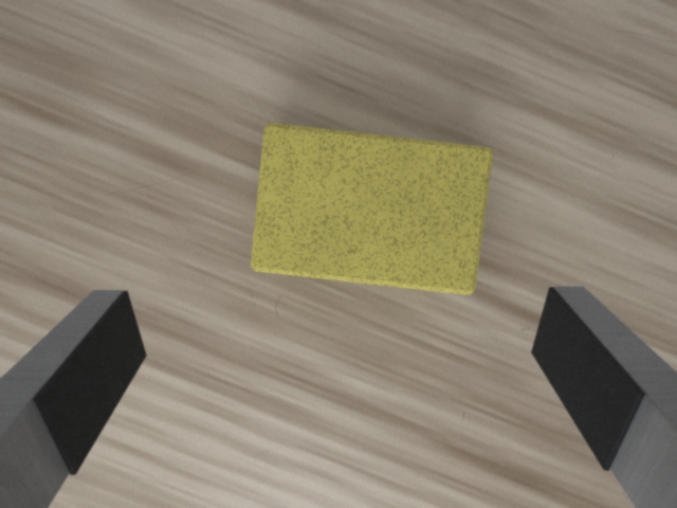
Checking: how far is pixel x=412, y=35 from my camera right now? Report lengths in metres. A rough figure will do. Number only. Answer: 0.19
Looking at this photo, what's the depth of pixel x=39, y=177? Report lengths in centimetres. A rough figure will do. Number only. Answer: 19
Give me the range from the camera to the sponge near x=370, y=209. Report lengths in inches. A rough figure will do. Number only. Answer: 6
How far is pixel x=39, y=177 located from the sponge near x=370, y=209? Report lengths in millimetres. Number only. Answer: 156
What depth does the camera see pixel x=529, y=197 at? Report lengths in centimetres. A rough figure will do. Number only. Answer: 19
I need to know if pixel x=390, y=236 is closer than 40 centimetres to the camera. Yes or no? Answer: yes
